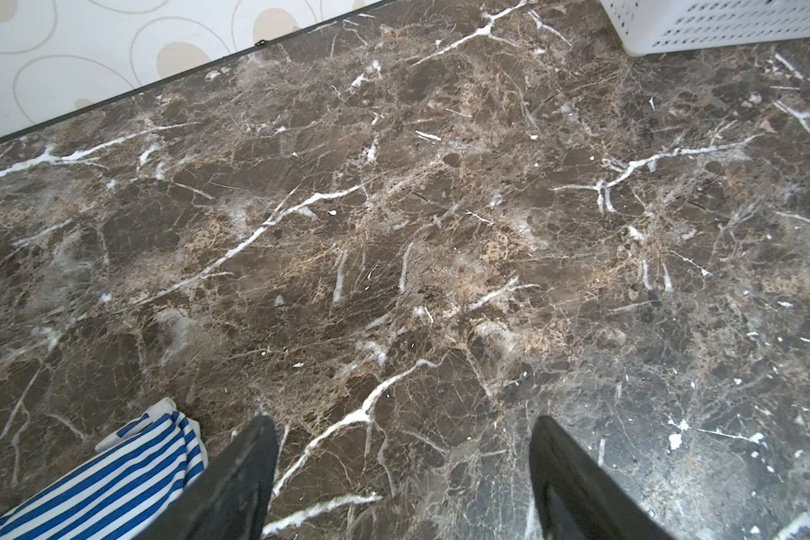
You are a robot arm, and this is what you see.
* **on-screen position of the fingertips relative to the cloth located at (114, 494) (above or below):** above
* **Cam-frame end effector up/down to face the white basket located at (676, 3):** up
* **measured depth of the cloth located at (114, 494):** 0.191 meters
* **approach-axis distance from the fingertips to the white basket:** 0.302 meters
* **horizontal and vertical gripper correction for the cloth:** 0.170 meters to the left / 0.119 meters down
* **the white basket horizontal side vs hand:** right
